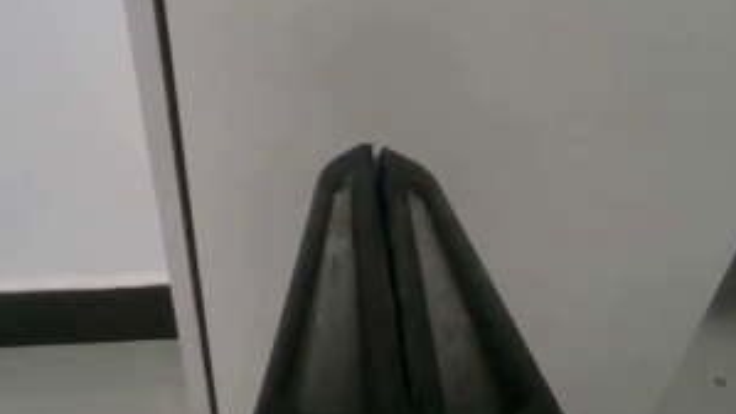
1. In this picture, how far from the camera is the spot at x=557, y=40?
0.284 m.
2. What is the true 3D distance from the spot at x=225, y=356 to the spot at x=483, y=89?
0.170 m.
3. For the spot at x=675, y=213 and the spot at x=151, y=257, whose distance to the camera is larger?
The spot at x=151, y=257.
4. For this image, determine the depth of the spot at x=48, y=11.
0.554 m.
5. For the spot at x=225, y=356 and the spot at x=483, y=89, which is farther from the camera?
The spot at x=225, y=356.
6. Please determine how far apart the spot at x=48, y=11 and the spot at x=151, y=257 are.
0.246 m.
7. i need the depth for the spot at x=180, y=171
0.292 m.
